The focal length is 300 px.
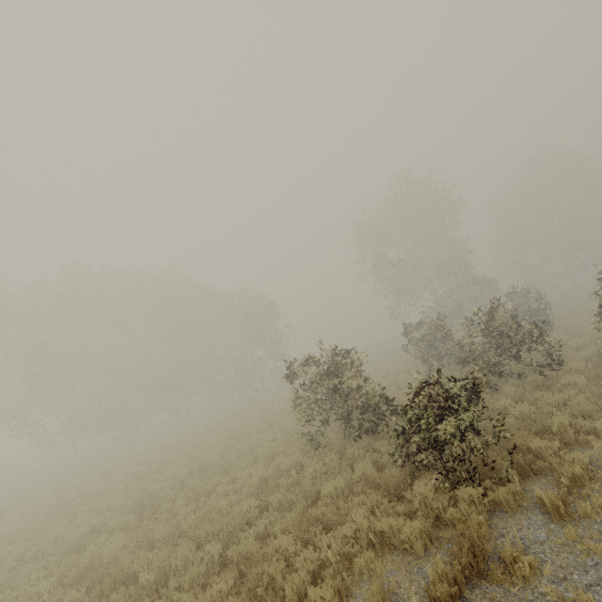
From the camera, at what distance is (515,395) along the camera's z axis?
944 centimetres

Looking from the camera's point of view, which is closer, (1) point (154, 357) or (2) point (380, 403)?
(2) point (380, 403)

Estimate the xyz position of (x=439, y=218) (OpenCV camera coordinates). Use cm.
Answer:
(1335, -792, 2895)

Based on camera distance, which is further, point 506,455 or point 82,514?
point 82,514

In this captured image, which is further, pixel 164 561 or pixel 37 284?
pixel 37 284

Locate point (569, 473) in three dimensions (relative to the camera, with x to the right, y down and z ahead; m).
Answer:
(4.82, 3.10, 5.40)

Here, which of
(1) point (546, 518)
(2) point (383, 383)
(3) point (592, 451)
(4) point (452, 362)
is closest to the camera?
(1) point (546, 518)

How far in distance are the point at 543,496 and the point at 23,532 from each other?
624 inches

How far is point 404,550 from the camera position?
17.5 feet

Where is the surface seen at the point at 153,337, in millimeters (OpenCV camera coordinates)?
(-15161, 3730, 31000)

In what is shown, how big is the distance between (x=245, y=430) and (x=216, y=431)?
11.0ft

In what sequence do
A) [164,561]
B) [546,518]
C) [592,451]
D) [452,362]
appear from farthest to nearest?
[452,362] > [164,561] > [592,451] > [546,518]

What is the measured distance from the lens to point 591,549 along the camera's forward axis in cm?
412

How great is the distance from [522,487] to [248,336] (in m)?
27.9

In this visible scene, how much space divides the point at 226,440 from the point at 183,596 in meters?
10.9

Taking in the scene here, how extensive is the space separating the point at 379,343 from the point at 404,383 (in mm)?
33130

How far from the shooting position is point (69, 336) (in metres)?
28.7

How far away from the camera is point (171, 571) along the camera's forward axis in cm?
641

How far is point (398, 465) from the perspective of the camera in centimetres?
760

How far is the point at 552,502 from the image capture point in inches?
191
